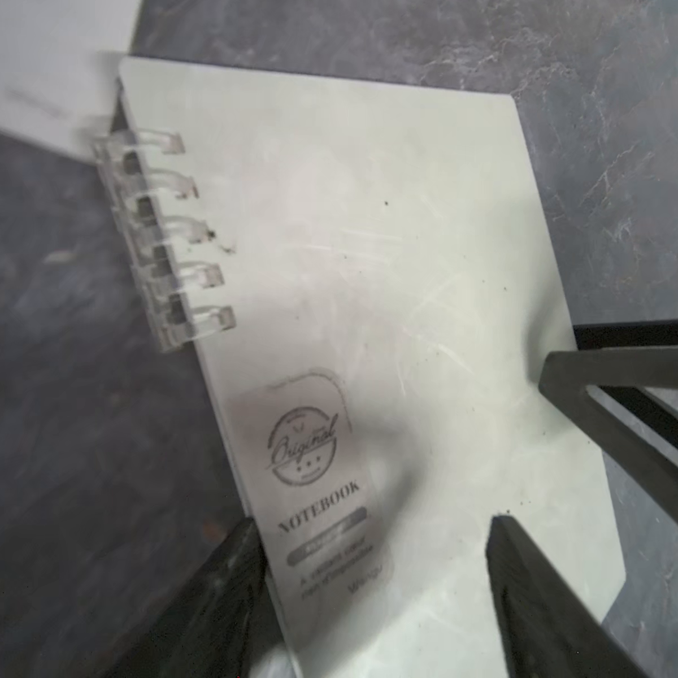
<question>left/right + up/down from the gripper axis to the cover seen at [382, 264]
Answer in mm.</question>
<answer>3 right and 51 up</answer>
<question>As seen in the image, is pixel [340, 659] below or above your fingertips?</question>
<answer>below</answer>
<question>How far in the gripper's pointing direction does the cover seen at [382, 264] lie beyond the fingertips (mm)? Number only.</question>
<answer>53</answer>
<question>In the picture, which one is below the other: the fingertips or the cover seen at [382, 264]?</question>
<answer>the fingertips</answer>
